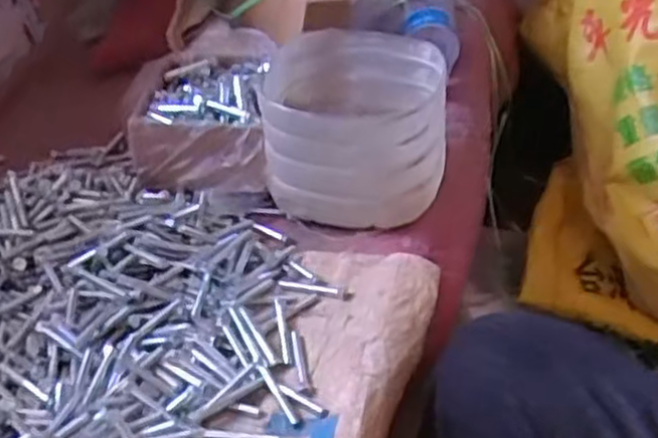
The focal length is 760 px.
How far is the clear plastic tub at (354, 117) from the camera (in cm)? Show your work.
Opposite edges: (353, 30), (353, 230)
Real size: about 18.0 cm
Size in pixels = 230 - 30 = 200 px
Depth = focal length * real size / size in pixels = 760 * 18.0 / 200 = 68.4 cm
